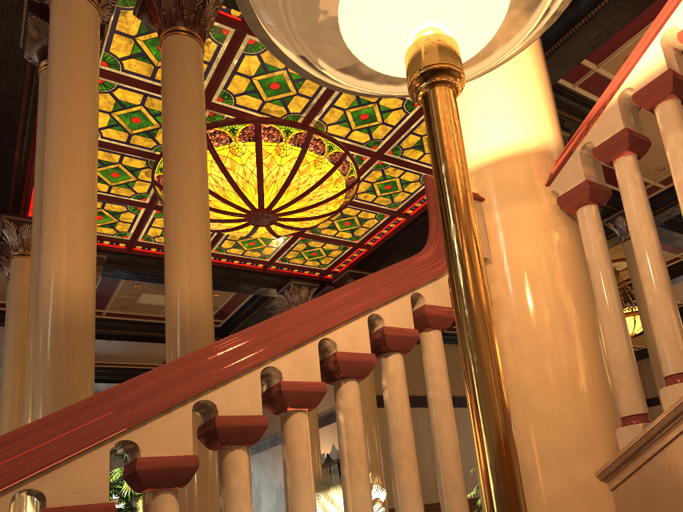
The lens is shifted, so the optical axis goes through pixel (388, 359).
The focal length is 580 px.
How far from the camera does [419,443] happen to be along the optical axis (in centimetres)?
1615

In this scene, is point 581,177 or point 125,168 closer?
point 581,177

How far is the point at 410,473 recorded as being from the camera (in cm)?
125

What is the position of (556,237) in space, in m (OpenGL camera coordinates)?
(0.45, 0.33, -1.55)

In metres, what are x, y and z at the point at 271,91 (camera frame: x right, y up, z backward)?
(-1.41, 3.17, -6.88)

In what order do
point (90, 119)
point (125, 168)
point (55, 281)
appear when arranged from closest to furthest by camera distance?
point (55, 281)
point (90, 119)
point (125, 168)

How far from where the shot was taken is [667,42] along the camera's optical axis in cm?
136

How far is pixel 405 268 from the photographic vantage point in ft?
4.73

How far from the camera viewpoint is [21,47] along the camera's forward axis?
5429mm

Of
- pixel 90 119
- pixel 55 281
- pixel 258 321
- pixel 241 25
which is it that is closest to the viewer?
pixel 55 281

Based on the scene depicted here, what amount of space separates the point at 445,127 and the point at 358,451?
0.66 metres

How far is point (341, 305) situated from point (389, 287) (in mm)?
140

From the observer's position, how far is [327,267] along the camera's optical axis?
1179 cm

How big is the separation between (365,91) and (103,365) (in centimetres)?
1702

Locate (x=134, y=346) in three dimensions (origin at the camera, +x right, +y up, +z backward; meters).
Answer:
(-6.53, 0.33, -14.98)

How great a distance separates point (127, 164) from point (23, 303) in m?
2.39

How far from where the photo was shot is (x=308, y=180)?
26.4ft

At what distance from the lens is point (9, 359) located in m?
7.77

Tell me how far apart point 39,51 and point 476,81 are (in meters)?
5.20

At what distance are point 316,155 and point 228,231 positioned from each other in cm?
202

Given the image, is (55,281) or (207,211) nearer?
(55,281)

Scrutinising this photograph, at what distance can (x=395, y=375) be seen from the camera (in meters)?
1.31
